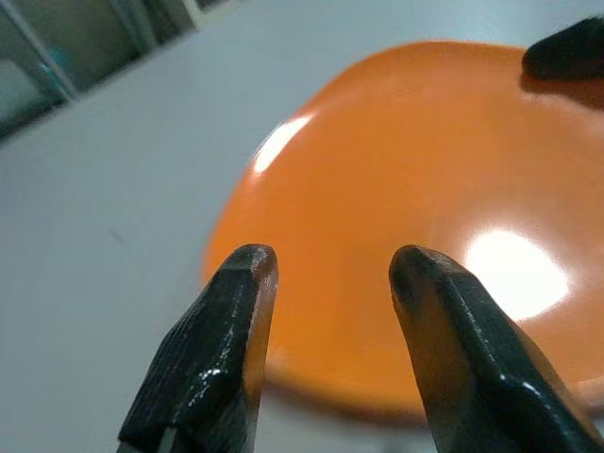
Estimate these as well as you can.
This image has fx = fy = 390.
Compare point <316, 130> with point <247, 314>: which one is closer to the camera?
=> Point <247, 314>.
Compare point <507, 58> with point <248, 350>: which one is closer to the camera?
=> Point <248, 350>.
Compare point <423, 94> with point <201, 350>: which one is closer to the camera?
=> Point <201, 350>.
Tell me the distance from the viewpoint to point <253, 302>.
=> 72 millimetres.
